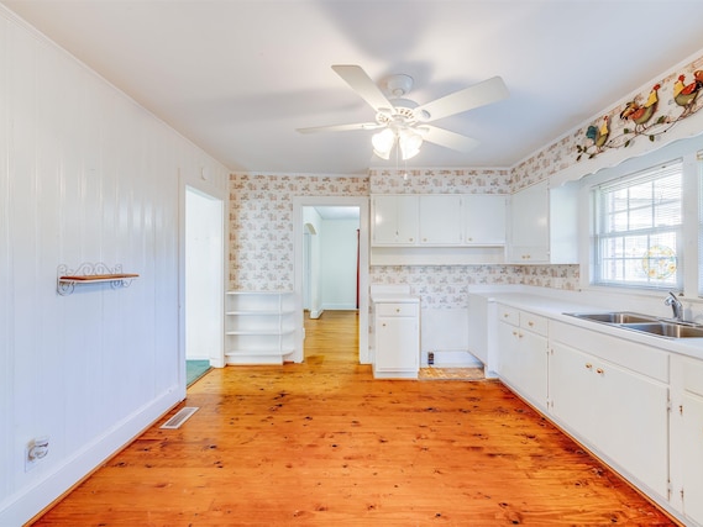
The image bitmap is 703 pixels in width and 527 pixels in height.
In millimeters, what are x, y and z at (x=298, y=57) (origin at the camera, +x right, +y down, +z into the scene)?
(-290, -1126, 1718)

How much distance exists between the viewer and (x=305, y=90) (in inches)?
80.2

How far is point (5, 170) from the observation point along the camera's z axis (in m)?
1.44

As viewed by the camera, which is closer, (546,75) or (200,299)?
(546,75)

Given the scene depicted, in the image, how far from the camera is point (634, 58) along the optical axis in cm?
174

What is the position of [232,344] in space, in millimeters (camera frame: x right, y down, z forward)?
(-1471, 1013, 3901)

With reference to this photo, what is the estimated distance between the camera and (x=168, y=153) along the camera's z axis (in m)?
2.66

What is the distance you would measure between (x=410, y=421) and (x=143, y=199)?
8.76 ft

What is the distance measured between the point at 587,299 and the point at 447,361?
1.65 meters

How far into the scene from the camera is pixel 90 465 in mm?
1872

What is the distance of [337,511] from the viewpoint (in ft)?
5.28

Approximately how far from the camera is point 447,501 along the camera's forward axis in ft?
5.49

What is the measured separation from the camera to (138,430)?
2281 mm

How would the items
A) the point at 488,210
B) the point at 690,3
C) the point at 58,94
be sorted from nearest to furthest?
1. the point at 690,3
2. the point at 58,94
3. the point at 488,210

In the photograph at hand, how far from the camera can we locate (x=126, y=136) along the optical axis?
218 cm

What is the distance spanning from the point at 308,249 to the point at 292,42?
5.31m

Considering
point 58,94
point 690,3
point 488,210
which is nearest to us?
point 690,3

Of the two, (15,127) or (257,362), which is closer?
(15,127)

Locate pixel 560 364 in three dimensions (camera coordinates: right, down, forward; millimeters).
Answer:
(1481, 720, 2227)

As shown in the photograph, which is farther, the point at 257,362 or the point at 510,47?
the point at 257,362

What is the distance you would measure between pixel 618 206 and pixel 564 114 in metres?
0.91

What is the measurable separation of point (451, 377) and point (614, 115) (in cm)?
269

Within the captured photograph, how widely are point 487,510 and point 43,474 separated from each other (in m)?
2.28
